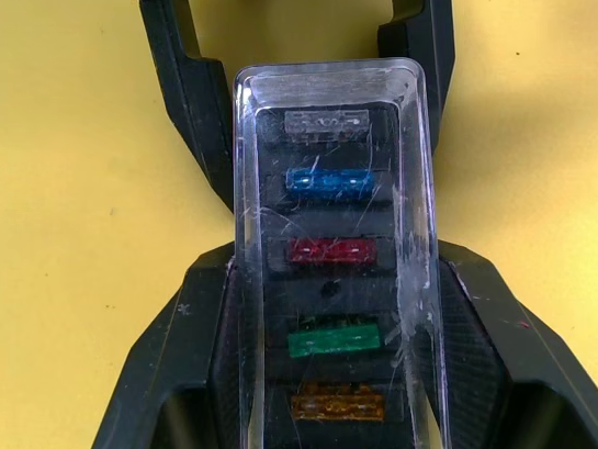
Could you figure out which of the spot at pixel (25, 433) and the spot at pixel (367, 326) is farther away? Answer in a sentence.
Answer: From the camera's viewpoint, the farther of the spot at pixel (25, 433) and the spot at pixel (367, 326) is the spot at pixel (25, 433).
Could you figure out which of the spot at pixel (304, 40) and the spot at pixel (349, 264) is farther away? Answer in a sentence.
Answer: From the camera's viewpoint, the farther of the spot at pixel (304, 40) and the spot at pixel (349, 264) is the spot at pixel (304, 40).
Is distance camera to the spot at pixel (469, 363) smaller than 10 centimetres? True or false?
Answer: True
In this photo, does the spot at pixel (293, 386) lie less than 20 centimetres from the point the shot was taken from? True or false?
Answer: True
